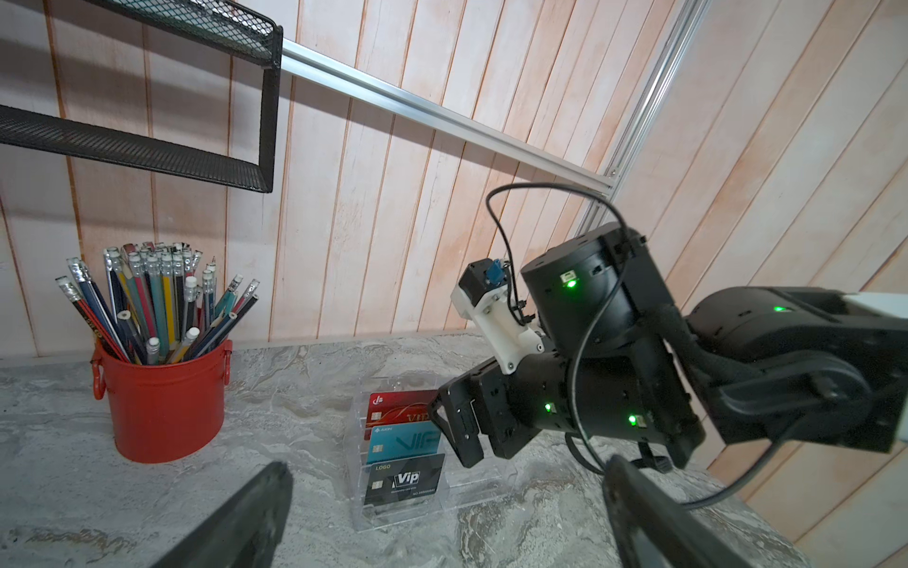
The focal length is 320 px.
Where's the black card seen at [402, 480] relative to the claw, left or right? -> Going by the photo, left.
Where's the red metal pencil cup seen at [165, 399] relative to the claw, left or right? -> Going by the photo, left.
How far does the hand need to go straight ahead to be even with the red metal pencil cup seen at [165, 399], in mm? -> The red metal pencil cup seen at [165, 399] is 151 millimetres ahead.
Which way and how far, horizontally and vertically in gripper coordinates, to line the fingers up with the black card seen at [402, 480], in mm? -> In the end effector's frame, pointing the fingers straight at the black card seen at [402, 480] calls for a shift of 47 millimetres left and 231 millimetres down.
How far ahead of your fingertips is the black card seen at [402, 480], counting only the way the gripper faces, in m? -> 0.154 metres along the approach axis.
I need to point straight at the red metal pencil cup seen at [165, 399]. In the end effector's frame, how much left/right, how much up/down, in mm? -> The in-plane displacement from the gripper axis to the red metal pencil cup seen at [165, 399] amounts to 251 millimetres left and 121 millimetres down.
